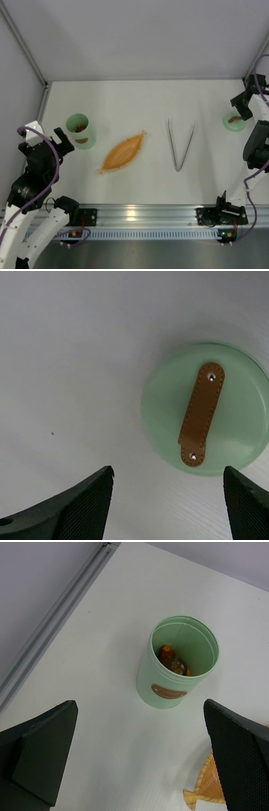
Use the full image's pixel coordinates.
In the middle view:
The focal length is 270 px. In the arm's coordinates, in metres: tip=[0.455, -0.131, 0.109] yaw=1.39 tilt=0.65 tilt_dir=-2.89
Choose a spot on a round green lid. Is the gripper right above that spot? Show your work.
Round green lid: pixel (209, 405)
Going straight down, the gripper lands at: (190, 437)
Error right in the picture ≈ 0.012 m
Error up in the picture ≈ 0.025 m
Picture right, in the arm's axes = (cos(yaw), sin(yaw)) = (cos(1.39), sin(1.39)) = (0.180, 0.984)
Picture up, in the arm's axes = (-sin(yaw), cos(yaw)) = (-0.984, 0.180)
Move = error right × picture right + error up × picture up = 0.012 × (0.180, 0.984) + 0.025 × (-0.984, 0.180) = (-0.022, 0.016) m
Goal = tip + move = (0.455, -0.131) + (-0.022, 0.016) = (0.433, -0.115) m
Distance to move = √((-0.022)² + 0.016²) = 0.027 m
Lined up (within 0.02 m)? 0.027 ≥ 0.02, so no
